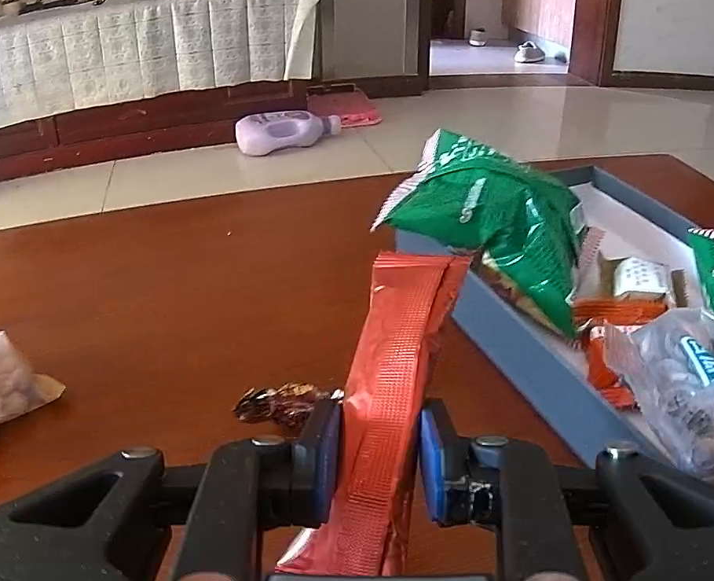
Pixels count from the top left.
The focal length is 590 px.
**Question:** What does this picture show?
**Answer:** A gripper holds a long red packet over a brown table, next to a blue-grey box of wrapped snacks.

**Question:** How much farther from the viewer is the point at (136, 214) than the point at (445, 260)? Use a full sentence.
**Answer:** The difference in camera distance, the point at (136, 214) minus the point at (445, 260), is 0.270m.

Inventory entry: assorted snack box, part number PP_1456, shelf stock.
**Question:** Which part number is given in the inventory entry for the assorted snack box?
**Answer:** PP_1456

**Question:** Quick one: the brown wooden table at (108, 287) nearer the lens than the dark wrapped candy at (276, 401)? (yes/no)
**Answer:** no

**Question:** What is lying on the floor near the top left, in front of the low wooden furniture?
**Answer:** A pale purple plastic bottle

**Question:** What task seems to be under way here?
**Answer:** Picking up and sorting packaged snacks

